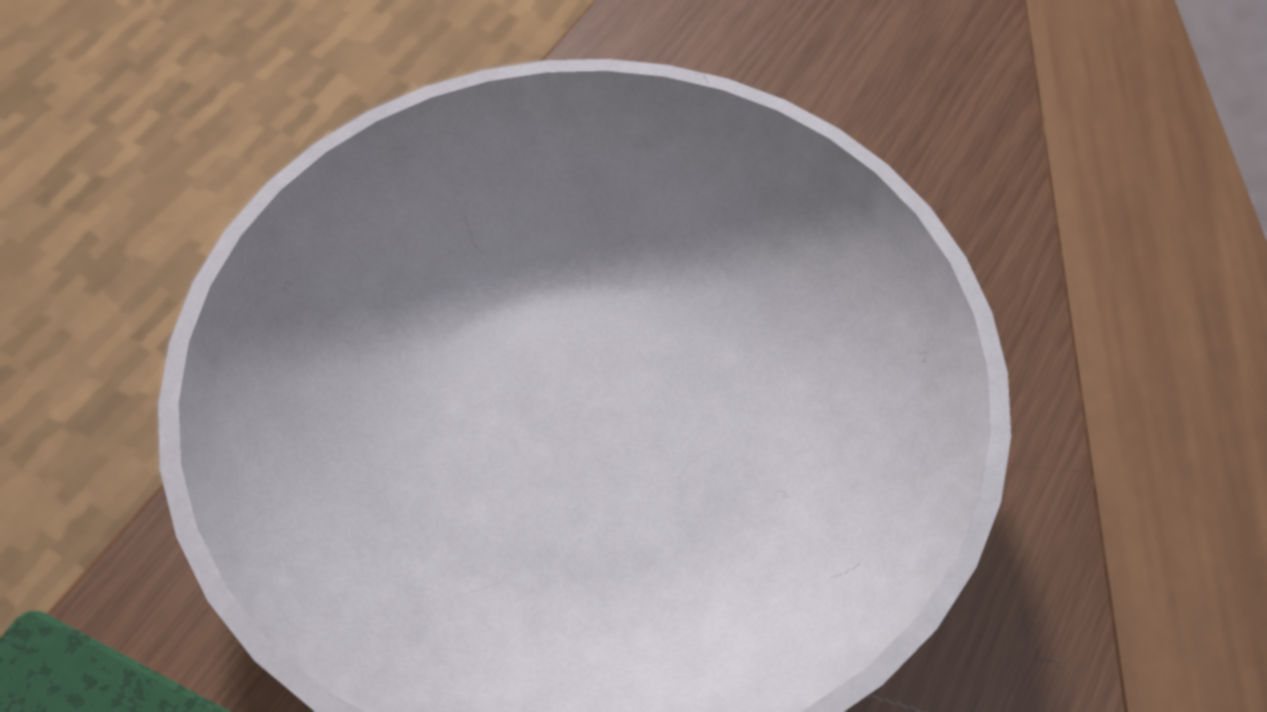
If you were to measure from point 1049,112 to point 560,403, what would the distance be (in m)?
0.127

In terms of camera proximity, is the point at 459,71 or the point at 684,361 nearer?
the point at 684,361

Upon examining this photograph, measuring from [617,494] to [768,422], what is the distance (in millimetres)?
30

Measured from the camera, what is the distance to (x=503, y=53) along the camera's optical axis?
4.407ft

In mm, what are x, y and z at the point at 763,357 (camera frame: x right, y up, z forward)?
(24, 0, 223)

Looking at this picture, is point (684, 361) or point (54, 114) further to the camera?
point (54, 114)

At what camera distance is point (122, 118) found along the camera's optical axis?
4.205 feet

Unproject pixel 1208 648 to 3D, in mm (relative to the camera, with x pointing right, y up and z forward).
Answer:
(94, -48, 198)

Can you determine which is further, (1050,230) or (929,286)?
(1050,230)

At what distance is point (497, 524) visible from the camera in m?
0.204

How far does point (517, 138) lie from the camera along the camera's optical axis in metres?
0.228

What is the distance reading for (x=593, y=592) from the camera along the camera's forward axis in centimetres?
19.8

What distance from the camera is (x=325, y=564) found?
0.191m

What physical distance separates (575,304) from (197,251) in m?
1.051

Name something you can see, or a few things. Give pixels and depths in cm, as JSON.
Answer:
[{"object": "bowl", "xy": [584, 404], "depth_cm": 21.7}]

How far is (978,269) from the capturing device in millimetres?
240

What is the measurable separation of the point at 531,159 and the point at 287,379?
0.203 ft

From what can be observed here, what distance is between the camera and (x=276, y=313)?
0.208m
